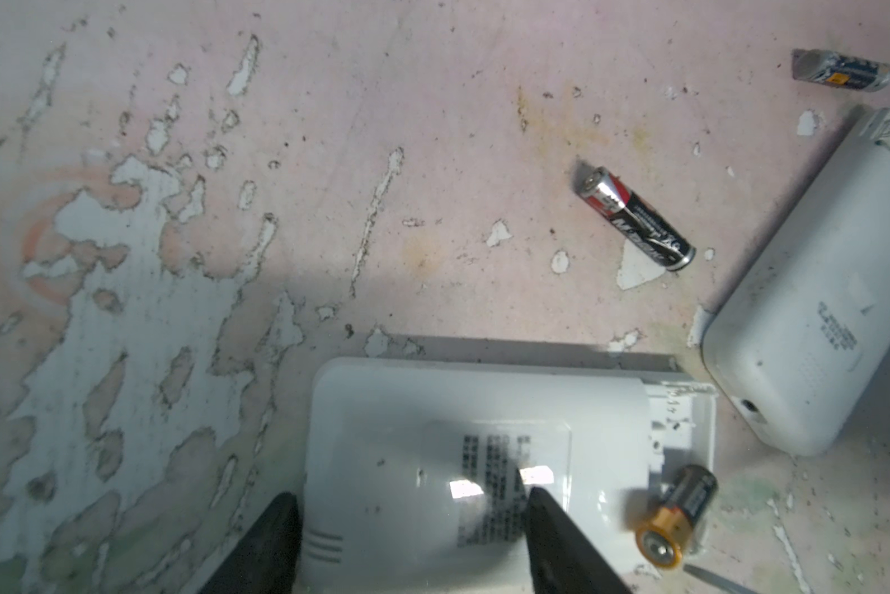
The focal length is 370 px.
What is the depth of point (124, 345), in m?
0.091
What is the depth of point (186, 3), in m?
0.096
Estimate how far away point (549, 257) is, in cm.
12.1
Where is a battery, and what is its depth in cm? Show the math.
Location: (618, 203)
Edge pixels: (587, 177), (687, 264)
Size in the image = √((687 − 587)² + (264 − 177)²) = 133 px
Physical size ≈ 4.5 cm
Depth = focal length × physical size / size in the image = 370 × 4.5 / 133 = 12.5 cm
